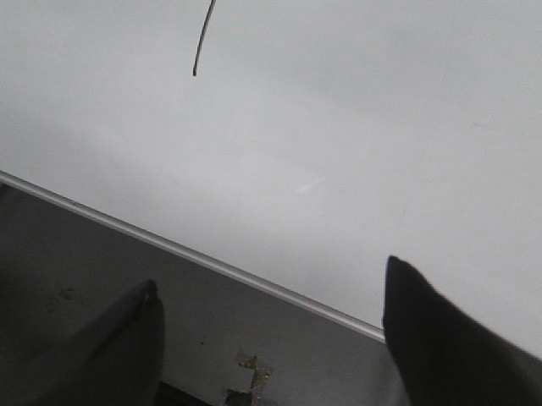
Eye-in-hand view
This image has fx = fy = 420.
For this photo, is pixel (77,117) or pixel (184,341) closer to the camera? Pixel (77,117)
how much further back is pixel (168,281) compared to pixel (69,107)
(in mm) About 735 mm
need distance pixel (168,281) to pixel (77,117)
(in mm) About 805 mm
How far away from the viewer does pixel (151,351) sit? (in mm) About 103 mm
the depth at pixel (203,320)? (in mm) About 1132 mm
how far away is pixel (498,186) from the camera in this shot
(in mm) About 332 mm
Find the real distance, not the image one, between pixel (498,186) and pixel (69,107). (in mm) About 410 mm
